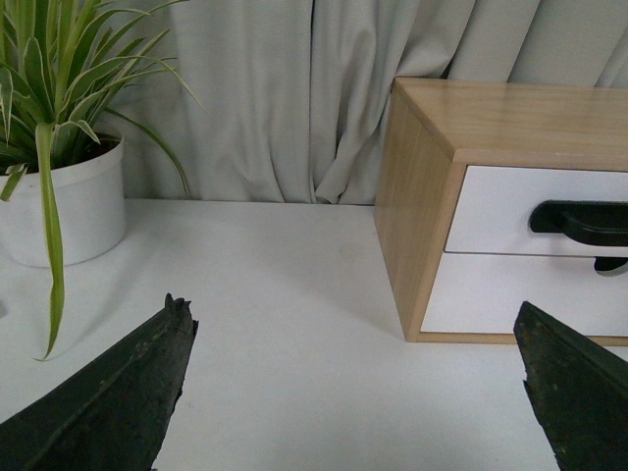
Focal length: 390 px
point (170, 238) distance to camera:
21.4 inches
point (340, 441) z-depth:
12.5 inches
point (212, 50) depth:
19.8 inches
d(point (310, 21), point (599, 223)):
14.9 inches
